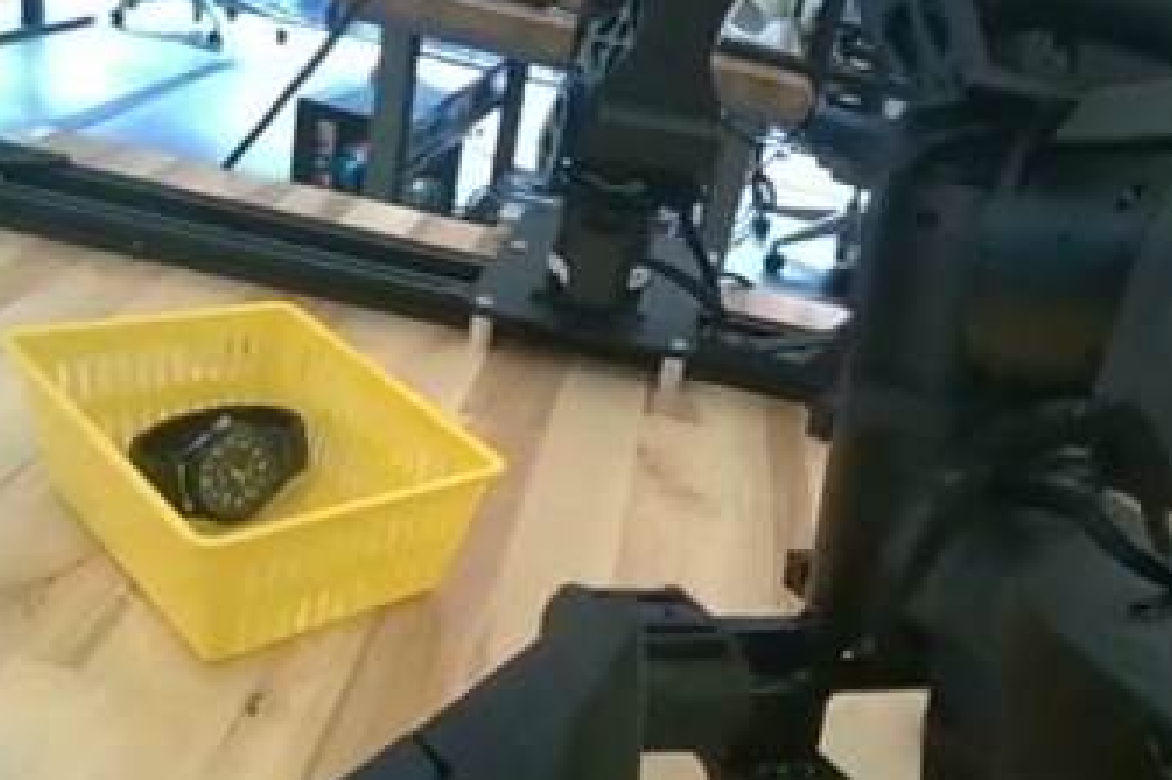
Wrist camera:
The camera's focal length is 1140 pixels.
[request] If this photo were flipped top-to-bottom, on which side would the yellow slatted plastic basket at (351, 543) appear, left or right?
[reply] left
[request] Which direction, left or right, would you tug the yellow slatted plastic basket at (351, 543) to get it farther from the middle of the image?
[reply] left
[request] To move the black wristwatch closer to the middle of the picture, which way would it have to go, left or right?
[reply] right
